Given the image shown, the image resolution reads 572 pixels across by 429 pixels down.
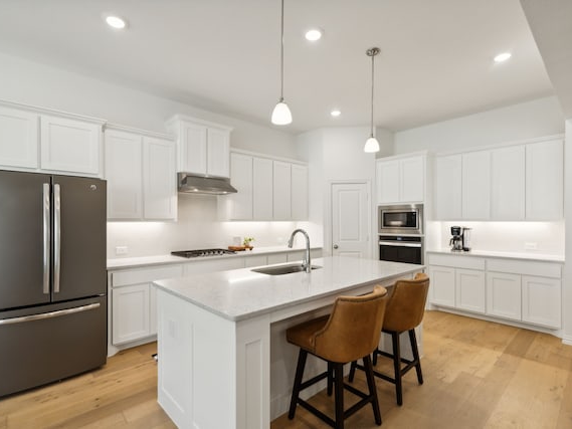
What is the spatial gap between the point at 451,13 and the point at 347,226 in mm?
3423

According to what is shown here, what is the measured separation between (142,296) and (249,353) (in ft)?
7.22

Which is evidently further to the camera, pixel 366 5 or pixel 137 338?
pixel 137 338

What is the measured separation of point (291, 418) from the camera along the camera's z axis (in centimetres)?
214

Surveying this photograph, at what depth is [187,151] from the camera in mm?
3858

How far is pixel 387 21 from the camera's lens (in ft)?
8.15

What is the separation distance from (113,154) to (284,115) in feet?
7.20

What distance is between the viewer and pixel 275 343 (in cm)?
216

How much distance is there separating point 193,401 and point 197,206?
9.57 ft

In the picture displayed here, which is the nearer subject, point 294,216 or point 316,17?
point 316,17

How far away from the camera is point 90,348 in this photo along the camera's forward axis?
2.73 m

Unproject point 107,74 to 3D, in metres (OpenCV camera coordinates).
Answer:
(-2.02, -1.58, 3.33)

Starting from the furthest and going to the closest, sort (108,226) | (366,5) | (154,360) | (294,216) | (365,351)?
(294,216) > (108,226) > (154,360) > (366,5) > (365,351)

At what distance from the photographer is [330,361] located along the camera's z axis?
1.87m

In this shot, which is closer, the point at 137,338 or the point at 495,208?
the point at 137,338

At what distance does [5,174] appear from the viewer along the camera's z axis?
2335 mm

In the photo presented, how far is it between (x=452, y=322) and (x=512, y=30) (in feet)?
11.3

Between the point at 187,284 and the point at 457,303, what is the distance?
4007 mm

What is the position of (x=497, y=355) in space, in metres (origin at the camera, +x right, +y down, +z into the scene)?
(2.19, 1.47, 3.21)

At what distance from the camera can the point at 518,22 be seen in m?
2.51

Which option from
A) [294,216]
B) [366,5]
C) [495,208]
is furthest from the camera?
[294,216]

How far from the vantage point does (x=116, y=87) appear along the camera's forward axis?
360 centimetres

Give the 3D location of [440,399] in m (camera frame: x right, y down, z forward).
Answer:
(1.21, 1.45, 2.40)
